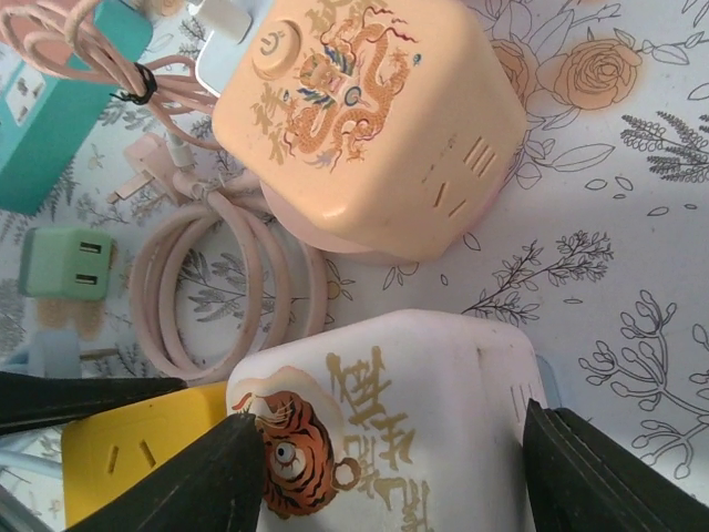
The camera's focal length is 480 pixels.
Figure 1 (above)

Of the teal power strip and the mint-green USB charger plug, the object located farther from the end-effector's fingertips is the teal power strip.
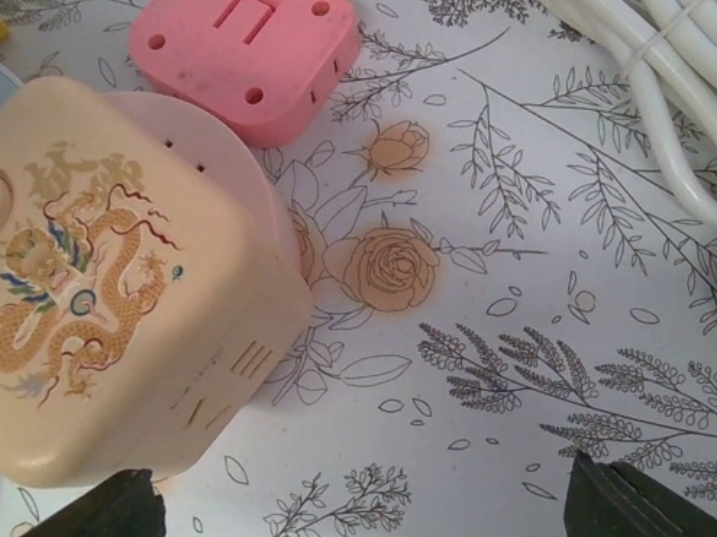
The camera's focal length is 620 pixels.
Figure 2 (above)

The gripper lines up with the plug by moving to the left.
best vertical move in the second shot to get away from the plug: down
